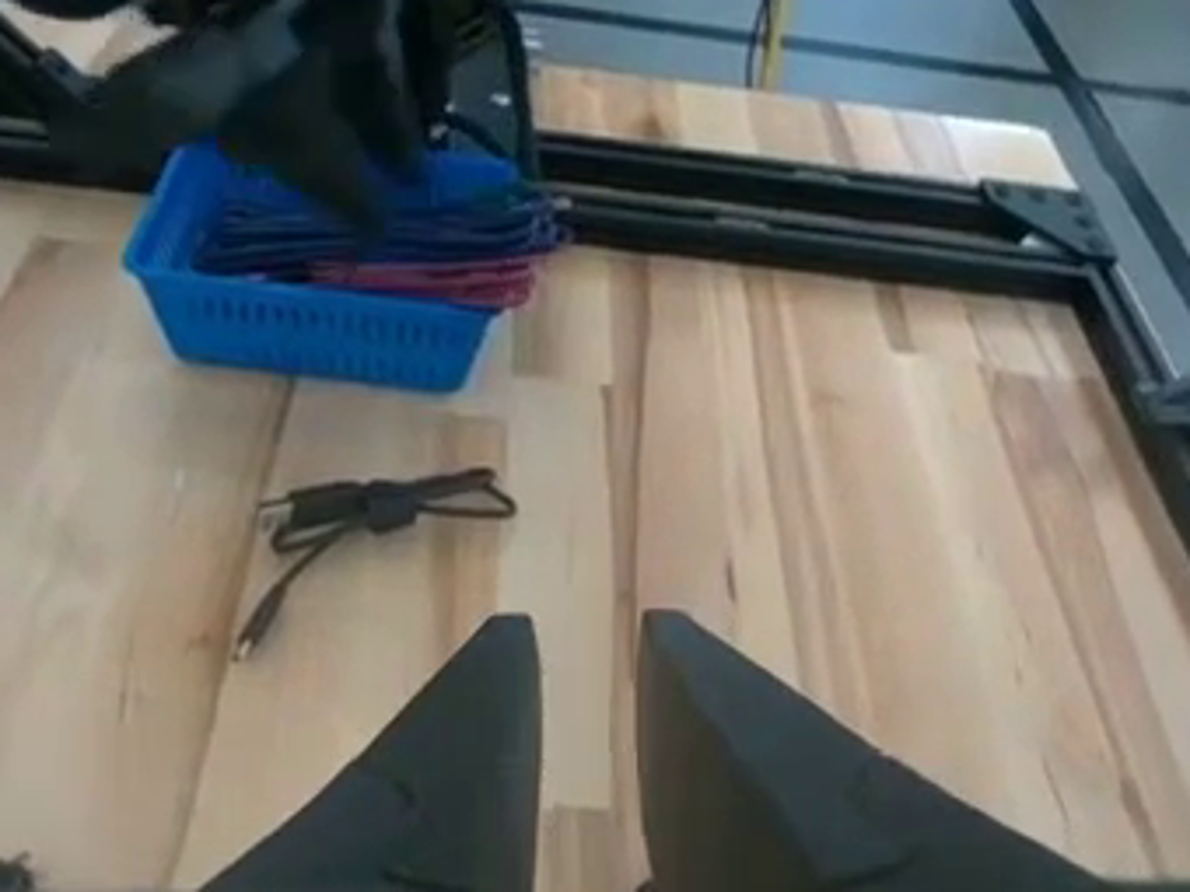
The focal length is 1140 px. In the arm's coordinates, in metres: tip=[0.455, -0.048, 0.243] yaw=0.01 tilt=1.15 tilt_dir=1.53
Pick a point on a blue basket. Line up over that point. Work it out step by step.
Blue basket: pixel (313, 316)
Spot straight below the gripper: below the picture
Offset right in the picture ~ -0.062 m
Offset up in the picture ~ 0.305 m
Picture right, in the arm's axes = (cos(yaw), sin(yaw)) = (cos(0.01), sin(0.01)) = (1.000, 0.010)
Picture up, in the arm's axes = (-sin(yaw), cos(yaw)) = (-0.010, 1.000)
Move = offset right * picture right + offset up * picture up = -0.062 * (1.000, 0.010) + 0.305 * (-0.010, 1.000) = (-0.065, 0.304) m
Goal = tip + move = (0.455, -0.048) + (-0.065, 0.304) = (0.390, 0.256) m
Length of the move = sqrt((-0.065)**2 + 0.304**2) = 0.311 m
Lined up to begin with (within 0.02 m)? 0.311 >= 0.02, so no
